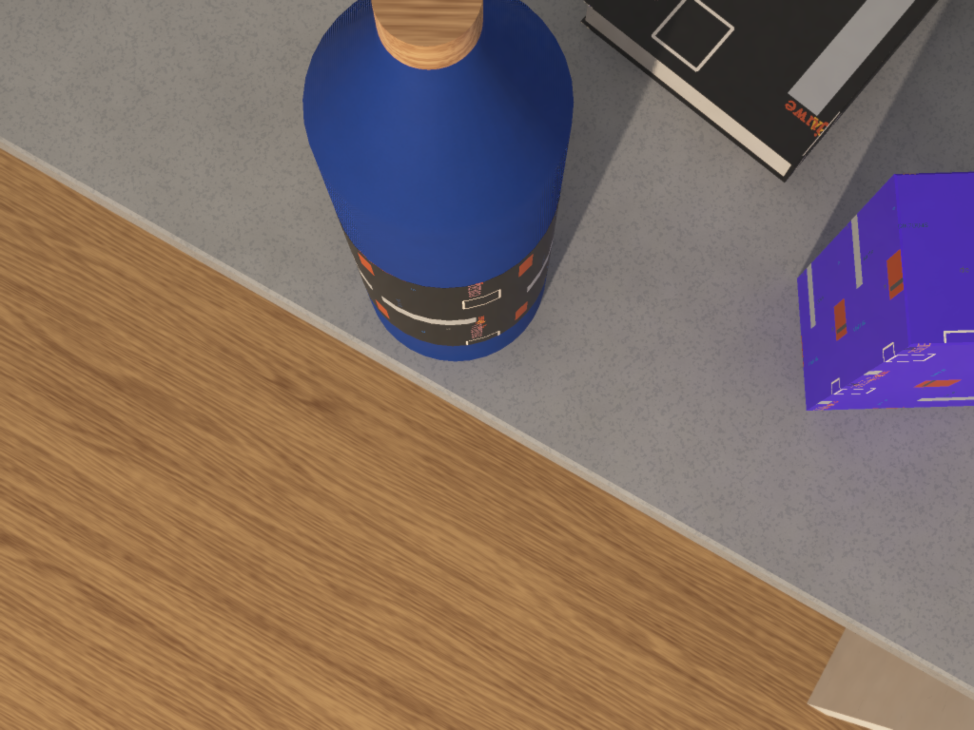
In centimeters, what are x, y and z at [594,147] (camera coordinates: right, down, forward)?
(5.4, -10.9, 68.3)

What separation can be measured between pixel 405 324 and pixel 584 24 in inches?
7.84

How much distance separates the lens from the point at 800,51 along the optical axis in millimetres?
665

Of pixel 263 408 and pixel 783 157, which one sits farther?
pixel 263 408

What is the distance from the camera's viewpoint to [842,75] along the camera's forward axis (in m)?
0.663

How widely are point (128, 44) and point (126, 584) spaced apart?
27.21 inches

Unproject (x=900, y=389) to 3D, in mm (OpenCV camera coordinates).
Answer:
(181, 11, 599)

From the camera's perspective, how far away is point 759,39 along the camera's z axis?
0.666m

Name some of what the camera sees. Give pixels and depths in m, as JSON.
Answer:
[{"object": "bottle", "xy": [443, 163], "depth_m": 0.412}]

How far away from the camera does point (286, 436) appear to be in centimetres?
128.4

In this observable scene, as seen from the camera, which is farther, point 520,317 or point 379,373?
point 379,373

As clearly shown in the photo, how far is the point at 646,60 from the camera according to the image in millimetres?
681

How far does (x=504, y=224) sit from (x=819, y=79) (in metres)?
0.281

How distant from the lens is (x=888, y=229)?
0.517 meters

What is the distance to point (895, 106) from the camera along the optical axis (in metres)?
0.686

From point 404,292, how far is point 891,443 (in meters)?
0.267

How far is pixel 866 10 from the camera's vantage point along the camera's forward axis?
26.33 inches

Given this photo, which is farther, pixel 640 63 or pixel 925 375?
pixel 640 63
